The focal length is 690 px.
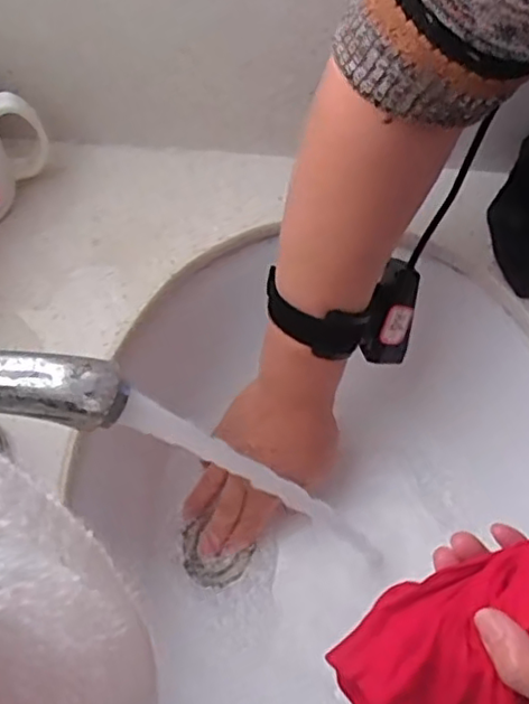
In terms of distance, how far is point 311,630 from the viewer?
0.519 m

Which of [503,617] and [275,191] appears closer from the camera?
[503,617]

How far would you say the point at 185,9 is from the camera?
438 millimetres

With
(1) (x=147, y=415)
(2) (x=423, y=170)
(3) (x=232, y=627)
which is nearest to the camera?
(1) (x=147, y=415)

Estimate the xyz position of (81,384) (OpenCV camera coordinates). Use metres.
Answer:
(-0.080, 0.013, 0.303)

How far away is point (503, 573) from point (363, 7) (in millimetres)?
296

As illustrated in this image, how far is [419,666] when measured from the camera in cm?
34.8

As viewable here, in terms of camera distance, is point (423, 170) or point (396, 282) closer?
point (423, 170)

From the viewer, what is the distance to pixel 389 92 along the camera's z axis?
31.9 cm

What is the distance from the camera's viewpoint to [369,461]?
0.554 meters

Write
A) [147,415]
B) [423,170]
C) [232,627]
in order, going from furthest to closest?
[232,627] → [423,170] → [147,415]

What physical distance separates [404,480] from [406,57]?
340 millimetres

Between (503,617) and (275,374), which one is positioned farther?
(275,374)

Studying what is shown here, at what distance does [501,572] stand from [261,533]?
0.220m

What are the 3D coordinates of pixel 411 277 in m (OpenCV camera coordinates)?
(0.101, -0.052, 0.461)

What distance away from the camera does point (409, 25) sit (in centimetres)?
29.0

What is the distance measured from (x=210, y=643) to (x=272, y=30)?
0.436 meters

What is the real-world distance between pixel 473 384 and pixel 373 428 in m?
0.085

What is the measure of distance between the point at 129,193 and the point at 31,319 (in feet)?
0.421

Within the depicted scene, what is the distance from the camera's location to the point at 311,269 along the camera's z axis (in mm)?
407

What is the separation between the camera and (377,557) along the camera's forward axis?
1.745 feet

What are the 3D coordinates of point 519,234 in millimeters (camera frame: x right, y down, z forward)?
(183, -85, 482)

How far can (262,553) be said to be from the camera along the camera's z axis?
1.799ft
